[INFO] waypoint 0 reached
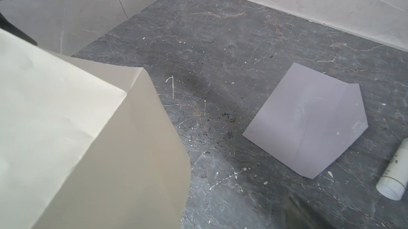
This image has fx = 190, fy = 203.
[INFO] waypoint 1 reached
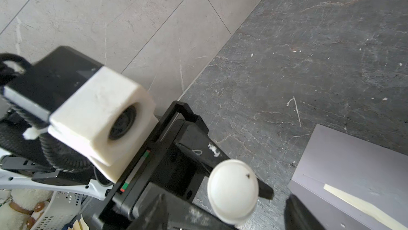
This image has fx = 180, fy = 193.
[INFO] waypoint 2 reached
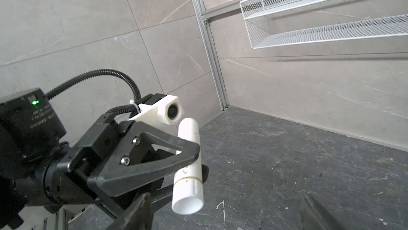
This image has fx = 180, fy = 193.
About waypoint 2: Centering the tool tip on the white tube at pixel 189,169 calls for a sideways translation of 1.2 inches left.
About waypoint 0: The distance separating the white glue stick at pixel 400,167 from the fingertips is 13.8 inches.
